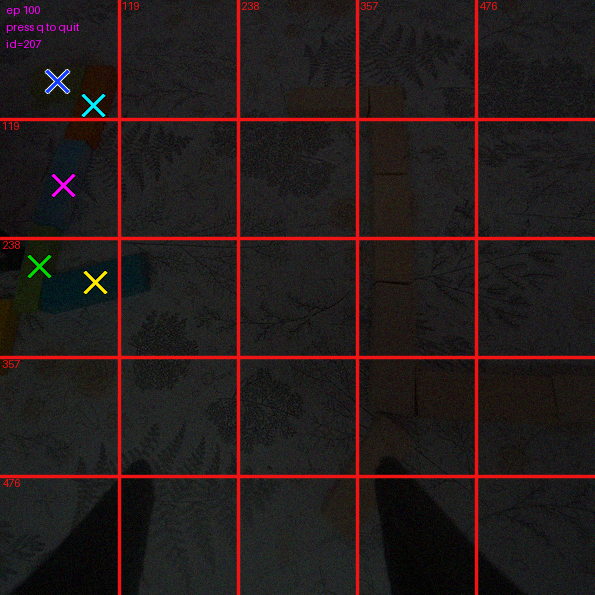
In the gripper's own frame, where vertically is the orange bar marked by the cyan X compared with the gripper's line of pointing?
Up by 9.5 cm.
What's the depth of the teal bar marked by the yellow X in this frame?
28.7 cm.
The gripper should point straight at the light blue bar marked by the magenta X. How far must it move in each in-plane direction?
Left by 19.2 cm / up by 3.0 cm.
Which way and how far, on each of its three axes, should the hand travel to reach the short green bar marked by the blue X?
Left by 22.4 cm / up by 11.6 cm / forward by 35.0 cm.
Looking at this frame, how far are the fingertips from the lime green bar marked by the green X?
29.3 cm.
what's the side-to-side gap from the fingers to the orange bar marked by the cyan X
Left by 17.7 cm.
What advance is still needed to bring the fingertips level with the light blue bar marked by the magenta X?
26.3 cm.
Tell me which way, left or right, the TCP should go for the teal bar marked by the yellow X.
Left.
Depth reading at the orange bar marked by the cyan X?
34.4 cm.
